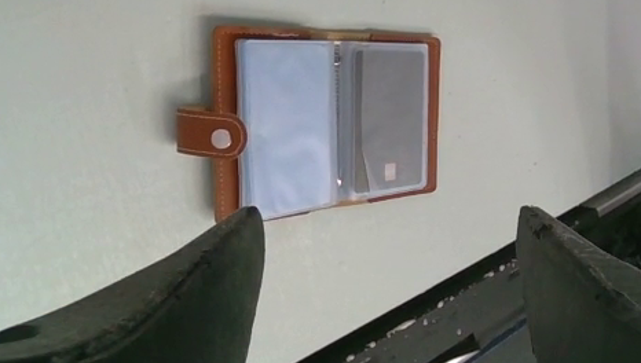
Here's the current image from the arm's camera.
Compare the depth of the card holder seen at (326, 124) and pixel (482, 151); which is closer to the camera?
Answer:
the card holder seen at (326, 124)
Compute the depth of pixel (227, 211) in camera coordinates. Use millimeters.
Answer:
320 millimeters
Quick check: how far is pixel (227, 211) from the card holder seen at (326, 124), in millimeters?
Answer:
73 millimeters
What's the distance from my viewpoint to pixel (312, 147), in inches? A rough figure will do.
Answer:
13 inches
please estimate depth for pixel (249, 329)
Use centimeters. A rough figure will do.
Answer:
14 centimeters
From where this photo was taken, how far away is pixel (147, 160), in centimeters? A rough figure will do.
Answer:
30 centimeters
